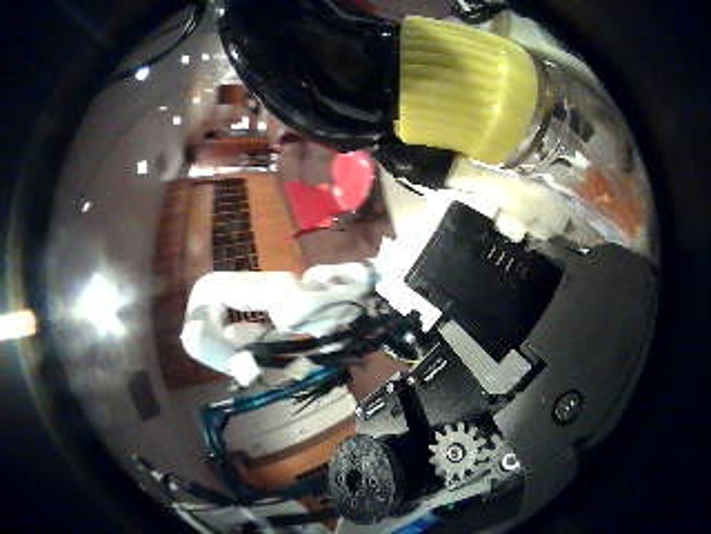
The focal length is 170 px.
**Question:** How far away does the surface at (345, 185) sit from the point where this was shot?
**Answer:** Approx. 1.23 m.

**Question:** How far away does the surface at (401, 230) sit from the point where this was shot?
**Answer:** Approx. 0.47 m.

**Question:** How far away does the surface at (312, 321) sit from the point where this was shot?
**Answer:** Approx. 0.32 m.

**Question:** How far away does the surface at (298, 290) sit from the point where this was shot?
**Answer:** Approx. 0.31 m.

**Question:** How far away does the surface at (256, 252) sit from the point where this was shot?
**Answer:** Approx. 2.99 m.

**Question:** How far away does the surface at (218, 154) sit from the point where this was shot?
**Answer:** Approx. 3.26 m.

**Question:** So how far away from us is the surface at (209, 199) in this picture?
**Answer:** Approx. 2.81 m.

